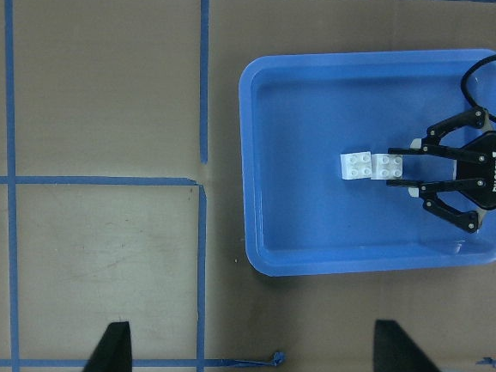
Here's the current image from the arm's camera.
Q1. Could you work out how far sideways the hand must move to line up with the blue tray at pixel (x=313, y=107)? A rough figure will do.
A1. Should be 4 in to the right.

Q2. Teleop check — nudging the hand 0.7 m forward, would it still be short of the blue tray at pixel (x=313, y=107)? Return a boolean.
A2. false

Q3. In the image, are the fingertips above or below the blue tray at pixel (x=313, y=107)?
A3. The fingertips appear below the blue tray at pixel (x=313, y=107) in the image.

